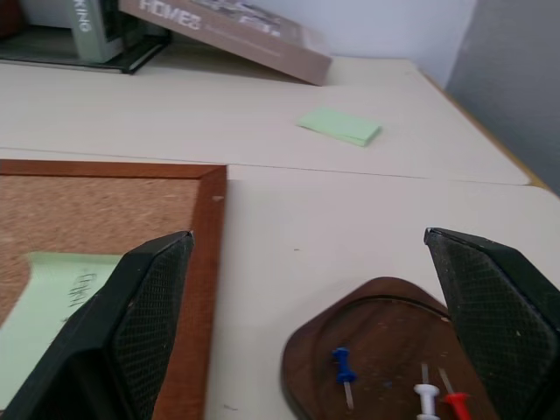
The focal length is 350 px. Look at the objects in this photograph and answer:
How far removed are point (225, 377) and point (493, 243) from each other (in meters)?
0.118

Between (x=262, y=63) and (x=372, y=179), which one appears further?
(x=262, y=63)

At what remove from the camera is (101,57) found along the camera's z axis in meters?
0.441

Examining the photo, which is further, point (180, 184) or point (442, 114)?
point (442, 114)

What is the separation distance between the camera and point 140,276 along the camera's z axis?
0.069 meters

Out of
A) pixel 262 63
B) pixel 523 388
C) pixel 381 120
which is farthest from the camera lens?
pixel 262 63

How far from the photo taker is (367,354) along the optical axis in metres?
0.148

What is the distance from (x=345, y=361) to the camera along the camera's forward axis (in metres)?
0.142

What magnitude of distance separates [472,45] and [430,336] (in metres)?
0.612

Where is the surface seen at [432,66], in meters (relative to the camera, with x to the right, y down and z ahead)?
(0.296, -0.270, 0.637)

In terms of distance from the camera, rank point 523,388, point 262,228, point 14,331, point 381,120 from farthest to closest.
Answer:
1. point 381,120
2. point 262,228
3. point 14,331
4. point 523,388

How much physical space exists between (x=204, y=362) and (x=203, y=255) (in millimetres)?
60

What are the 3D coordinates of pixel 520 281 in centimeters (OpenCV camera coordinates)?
(4.9, 1.4, 6.7)

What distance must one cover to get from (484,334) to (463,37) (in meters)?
0.701

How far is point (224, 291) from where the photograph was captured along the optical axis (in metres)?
0.182

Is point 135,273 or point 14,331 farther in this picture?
point 14,331

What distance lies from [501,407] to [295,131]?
305mm

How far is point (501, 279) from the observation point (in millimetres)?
69

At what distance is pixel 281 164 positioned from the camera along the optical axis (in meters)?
0.293

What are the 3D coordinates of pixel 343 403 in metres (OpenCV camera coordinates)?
(0.026, 0.075, 0.131)

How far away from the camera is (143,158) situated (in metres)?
0.281

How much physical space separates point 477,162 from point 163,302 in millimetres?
337

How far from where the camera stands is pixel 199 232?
0.646ft
